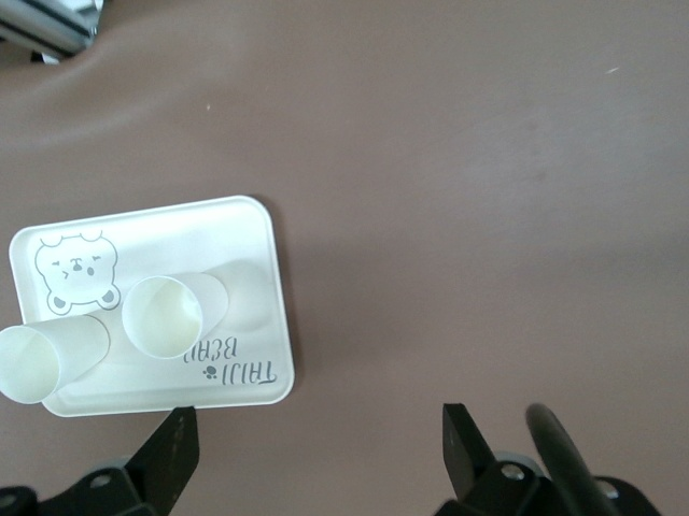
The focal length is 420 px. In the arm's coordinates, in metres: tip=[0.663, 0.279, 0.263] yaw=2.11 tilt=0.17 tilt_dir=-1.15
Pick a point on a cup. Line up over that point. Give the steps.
Cup: pixel (170, 311)
Going straight down, the gripper lands at: (377, 293)
Gap right in the picture ~ -0.214 m
Gap up in the picture ~ -0.017 m
Picture right, in the arm's axes = (cos(yaw), sin(yaw)) = (cos(2.11), sin(2.11)) = (-0.513, 0.858)
Picture up, in the arm's axes = (-sin(yaw), cos(yaw)) = (-0.858, -0.513)
Move = gap right * picture right + gap up * picture up = -0.214 * (-0.513, 0.858) + (-0.017) * (-0.858, -0.513) = (0.124, -0.175) m
Goal = tip + move = (0.663, 0.279) + (0.124, -0.175) = (0.787, 0.104) m
Length of the move = sqrt(0.124**2 + (-0.175)**2) = 0.214 m
Lined up to begin with (within 0.02 m)? 0.214 >= 0.02, so no
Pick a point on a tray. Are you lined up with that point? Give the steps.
Tray: pixel (75, 268)
Going straight down, the gripper lands at: (377, 293)
Gap right in the picture ~ -0.336 m
Gap up in the picture ~ 0.026 m
Picture right, in the arm's axes = (cos(yaw), sin(yaw)) = (cos(2.11), sin(2.11)) = (-0.513, 0.858)
Picture up, in the arm's axes = (-sin(yaw), cos(yaw)) = (-0.858, -0.513)
Move = gap right * picture right + gap up * picture up = -0.336 * (-0.513, 0.858) + 0.026 * (-0.858, -0.513) = (0.150, -0.302) m
Goal = tip + move = (0.663, 0.279) + (0.150, -0.302) = (0.813, -0.023) m
Length of the move = sqrt(0.150**2 + (-0.302)**2) = 0.337 m
Lined up (within 0.02 m)? 0.337 >= 0.02, so no
